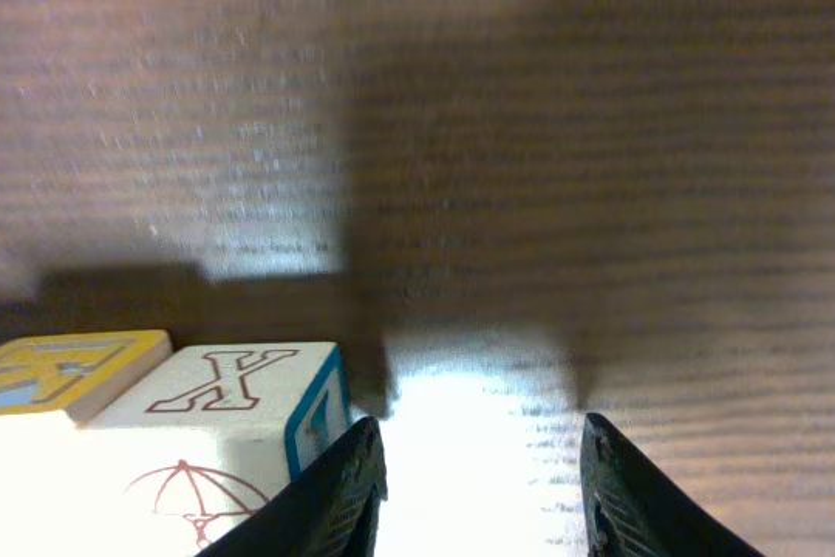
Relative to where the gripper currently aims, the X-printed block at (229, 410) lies 3.6 cm left and 2.1 cm up.
